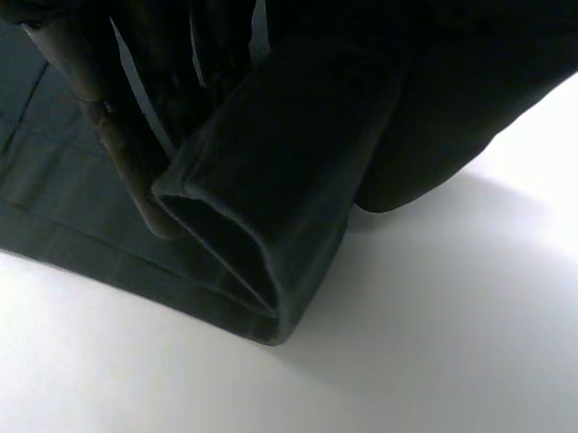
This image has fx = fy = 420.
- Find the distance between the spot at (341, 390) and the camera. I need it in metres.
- That's 0.168 metres.
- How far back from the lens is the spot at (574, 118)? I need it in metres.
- The camera is 0.207 metres from the spot at (574, 118).
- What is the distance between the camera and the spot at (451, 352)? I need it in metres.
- Looks like 0.171 metres.
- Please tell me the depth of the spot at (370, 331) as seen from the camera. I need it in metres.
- It's roughly 0.177 metres from the lens.
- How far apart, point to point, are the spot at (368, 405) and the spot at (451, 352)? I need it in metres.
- roughly 0.041 metres
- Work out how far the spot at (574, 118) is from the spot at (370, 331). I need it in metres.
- I'd say 0.146 metres.
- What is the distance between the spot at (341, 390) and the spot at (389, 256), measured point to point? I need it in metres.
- That's roughly 0.062 metres.
